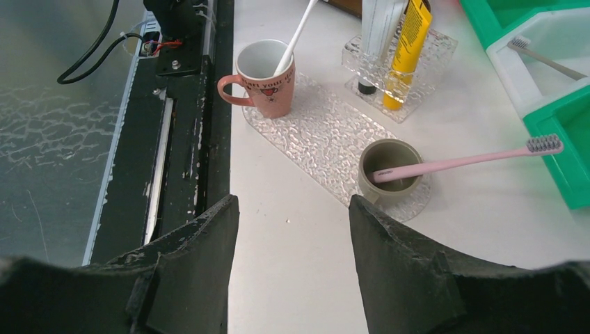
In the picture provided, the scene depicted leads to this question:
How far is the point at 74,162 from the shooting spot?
0.405 metres

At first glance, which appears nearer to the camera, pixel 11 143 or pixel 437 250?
pixel 437 250

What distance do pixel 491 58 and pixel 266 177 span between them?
0.355 m

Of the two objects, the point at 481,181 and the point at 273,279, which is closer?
the point at 273,279

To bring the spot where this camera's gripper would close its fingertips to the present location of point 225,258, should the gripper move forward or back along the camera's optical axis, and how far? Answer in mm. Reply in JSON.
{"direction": "back", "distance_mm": 32}

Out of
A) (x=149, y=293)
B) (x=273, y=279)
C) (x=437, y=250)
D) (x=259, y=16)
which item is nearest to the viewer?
(x=149, y=293)

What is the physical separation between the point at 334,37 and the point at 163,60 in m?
0.280

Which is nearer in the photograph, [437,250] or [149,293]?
[149,293]

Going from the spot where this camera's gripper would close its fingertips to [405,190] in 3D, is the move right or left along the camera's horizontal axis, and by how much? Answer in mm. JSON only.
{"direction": "right", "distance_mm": 110}

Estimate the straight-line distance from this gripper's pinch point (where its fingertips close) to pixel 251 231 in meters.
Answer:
0.216

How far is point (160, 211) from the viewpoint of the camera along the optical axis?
368mm

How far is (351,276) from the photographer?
0.319 m

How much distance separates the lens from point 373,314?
0.105m

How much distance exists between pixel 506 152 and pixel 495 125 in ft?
0.588

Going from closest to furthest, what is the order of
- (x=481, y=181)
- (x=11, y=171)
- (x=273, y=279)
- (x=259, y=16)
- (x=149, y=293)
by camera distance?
(x=149, y=293) → (x=273, y=279) → (x=481, y=181) → (x=11, y=171) → (x=259, y=16)

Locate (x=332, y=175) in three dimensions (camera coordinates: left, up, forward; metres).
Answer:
(-0.043, -0.011, 0.376)

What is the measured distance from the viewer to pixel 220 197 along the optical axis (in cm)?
38.1

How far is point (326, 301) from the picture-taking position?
0.310m

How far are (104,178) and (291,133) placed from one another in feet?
0.831

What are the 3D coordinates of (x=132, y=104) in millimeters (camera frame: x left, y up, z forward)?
(247, 93, 446)

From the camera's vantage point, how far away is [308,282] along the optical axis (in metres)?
0.319

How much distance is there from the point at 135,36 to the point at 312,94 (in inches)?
13.49

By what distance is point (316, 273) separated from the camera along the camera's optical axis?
32.3cm

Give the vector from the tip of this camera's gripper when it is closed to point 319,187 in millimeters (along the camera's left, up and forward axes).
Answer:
(-29, -8, 221)

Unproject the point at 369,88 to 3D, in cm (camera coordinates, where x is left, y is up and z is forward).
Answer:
(-10.1, 11.0, 41.9)

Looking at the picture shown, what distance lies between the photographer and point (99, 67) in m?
0.491

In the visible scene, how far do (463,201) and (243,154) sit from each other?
277 millimetres
